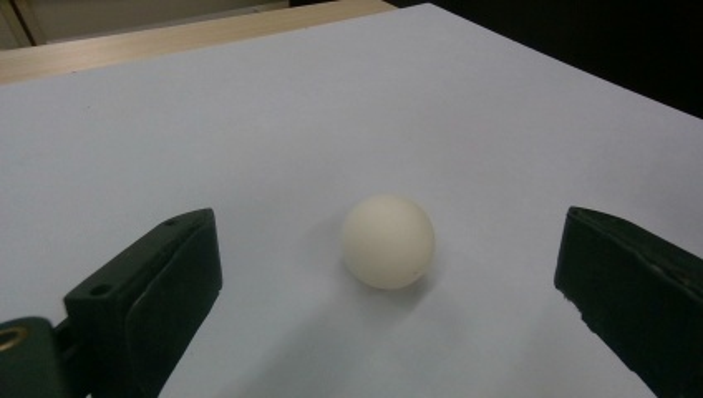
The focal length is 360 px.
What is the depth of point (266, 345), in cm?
13.6
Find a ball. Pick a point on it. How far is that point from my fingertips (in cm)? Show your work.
Where the fingertips would meet: pixel (382, 223), depth ≈ 11.4 cm
Ball: pixel (387, 242), depth ≈ 13.7 cm
Ahead = object depth - fingertip depth = 13.7 - 11.4 = 2.3 cm
Right of the fingertips ≈ 0.4 cm
Down from the fingertips ≈ 0.9 cm
Distance = sqrt(ahead^2 + right^2 + down^2) = sqrt(2.3^2 + 0.4^2 + 0.9^2) = 2.5 cm
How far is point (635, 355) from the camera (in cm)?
6.1
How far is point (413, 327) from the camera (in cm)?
15.0
